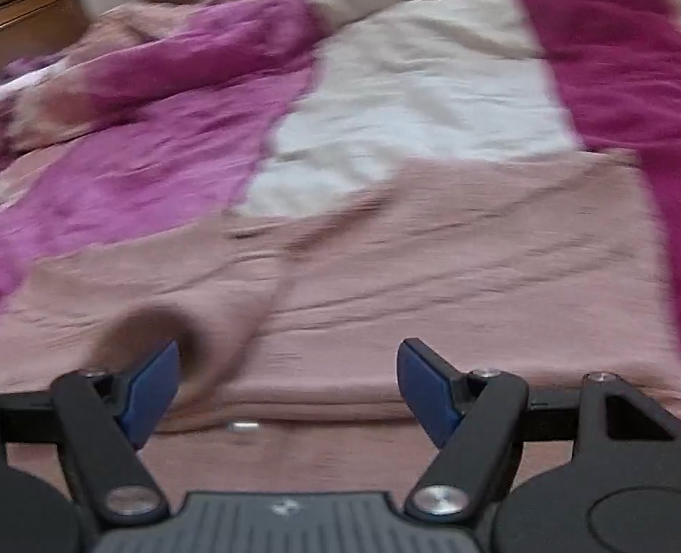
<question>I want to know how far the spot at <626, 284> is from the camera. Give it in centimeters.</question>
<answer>Its depth is about 23.5 cm.</answer>
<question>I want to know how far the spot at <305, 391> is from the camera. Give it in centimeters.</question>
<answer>Its depth is about 23.4 cm.</answer>
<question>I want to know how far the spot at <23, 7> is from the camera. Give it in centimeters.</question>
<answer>Its depth is about 145.4 cm.</answer>
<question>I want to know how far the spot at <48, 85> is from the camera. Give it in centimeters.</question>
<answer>Its depth is about 77.4 cm.</answer>
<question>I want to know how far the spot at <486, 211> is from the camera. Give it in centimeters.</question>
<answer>Its depth is about 31.3 cm.</answer>
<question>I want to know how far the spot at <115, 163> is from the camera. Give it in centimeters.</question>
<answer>Its depth is about 61.9 cm.</answer>
